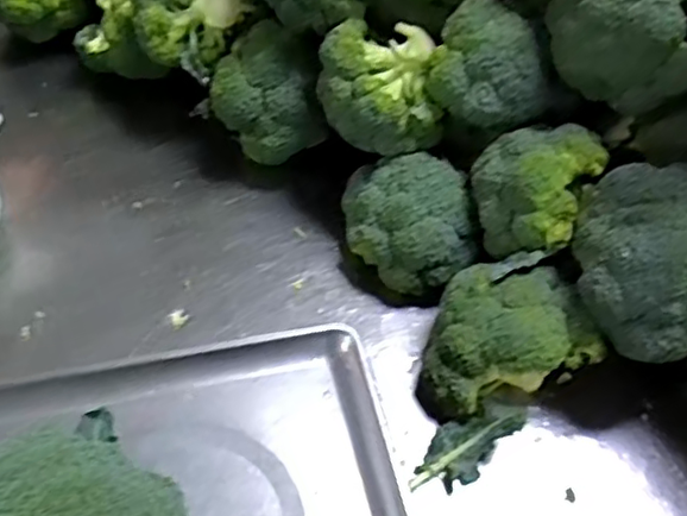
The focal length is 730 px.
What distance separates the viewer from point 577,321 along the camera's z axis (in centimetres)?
52.4

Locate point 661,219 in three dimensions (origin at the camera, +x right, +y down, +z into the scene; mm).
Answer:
(211, -26, 480)

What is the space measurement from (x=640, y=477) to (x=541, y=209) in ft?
0.712

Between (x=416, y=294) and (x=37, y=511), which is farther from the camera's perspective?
(x=416, y=294)

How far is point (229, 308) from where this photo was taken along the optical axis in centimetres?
62.2

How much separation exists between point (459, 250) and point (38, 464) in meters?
0.368

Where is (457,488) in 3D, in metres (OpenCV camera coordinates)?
(0.084, 0.171, 0.539)

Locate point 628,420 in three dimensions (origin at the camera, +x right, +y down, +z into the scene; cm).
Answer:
(23.0, 13.1, 58.5)

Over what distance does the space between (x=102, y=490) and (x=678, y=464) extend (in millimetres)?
439

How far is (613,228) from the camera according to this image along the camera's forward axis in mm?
509

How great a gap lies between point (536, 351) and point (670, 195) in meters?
0.138

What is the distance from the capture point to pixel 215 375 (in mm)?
466

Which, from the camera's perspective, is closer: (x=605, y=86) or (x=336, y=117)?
(x=605, y=86)

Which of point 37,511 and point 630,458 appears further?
point 630,458

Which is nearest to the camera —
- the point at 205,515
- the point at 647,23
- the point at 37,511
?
the point at 37,511

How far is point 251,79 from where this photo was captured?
64.3 centimetres

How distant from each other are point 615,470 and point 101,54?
609 millimetres

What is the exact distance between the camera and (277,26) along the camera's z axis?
0.659 m

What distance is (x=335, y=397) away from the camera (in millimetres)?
453

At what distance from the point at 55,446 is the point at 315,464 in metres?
0.150

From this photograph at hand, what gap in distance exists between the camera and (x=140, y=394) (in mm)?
454

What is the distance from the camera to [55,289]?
62.7cm

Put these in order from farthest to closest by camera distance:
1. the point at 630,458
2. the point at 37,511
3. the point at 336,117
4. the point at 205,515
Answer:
1. the point at 336,117
2. the point at 630,458
3. the point at 205,515
4. the point at 37,511
